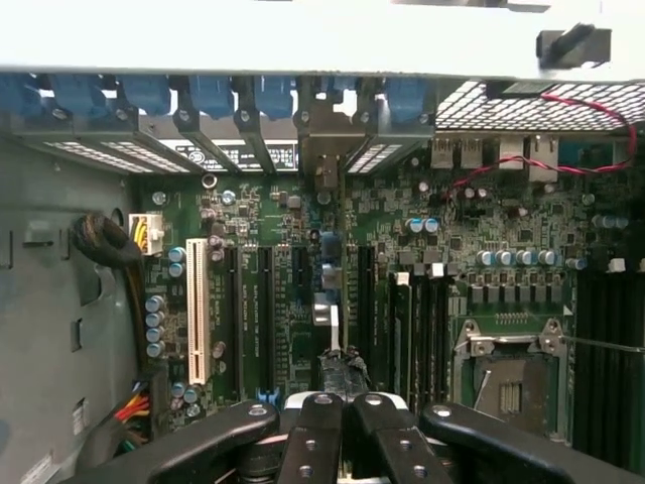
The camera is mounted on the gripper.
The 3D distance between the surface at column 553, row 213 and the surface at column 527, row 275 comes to 4.3 cm.
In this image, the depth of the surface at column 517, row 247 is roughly 25.2 cm.
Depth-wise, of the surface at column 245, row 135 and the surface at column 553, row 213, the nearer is the surface at column 245, row 135.
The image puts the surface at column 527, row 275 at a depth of 25.3 cm.
